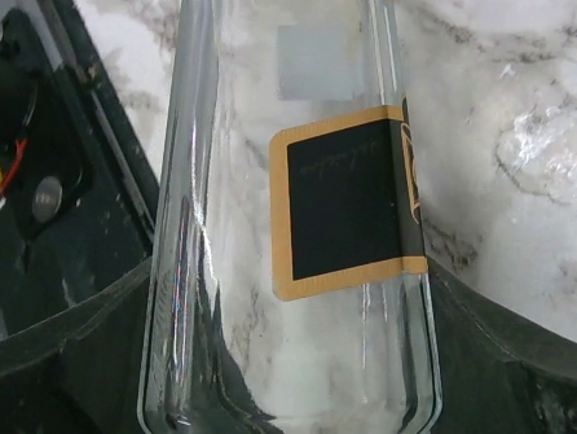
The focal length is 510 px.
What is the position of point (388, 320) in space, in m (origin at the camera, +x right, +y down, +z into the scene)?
(0.021, 0.022, 0.105)

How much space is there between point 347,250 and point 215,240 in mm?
29

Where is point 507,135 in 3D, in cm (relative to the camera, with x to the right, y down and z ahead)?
(8.7, -3.2, 19.6)

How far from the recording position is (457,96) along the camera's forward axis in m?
0.210

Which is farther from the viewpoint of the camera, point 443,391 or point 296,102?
point 296,102

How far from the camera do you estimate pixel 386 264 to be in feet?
0.358

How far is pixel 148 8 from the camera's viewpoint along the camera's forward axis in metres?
0.336

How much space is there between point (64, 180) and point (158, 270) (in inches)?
10.04

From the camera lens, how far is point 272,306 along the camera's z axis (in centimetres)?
10.7

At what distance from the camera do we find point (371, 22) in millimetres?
134

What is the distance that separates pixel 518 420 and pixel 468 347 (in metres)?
0.022

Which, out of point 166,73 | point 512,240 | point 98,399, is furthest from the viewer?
point 166,73

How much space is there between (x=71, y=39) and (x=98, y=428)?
0.361 meters

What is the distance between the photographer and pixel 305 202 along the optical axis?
0.114m

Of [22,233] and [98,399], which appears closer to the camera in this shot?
[98,399]

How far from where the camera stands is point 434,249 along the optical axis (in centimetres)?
20.4

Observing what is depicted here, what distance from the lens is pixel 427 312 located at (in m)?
0.108

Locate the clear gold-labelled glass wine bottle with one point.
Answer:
[302, 211]
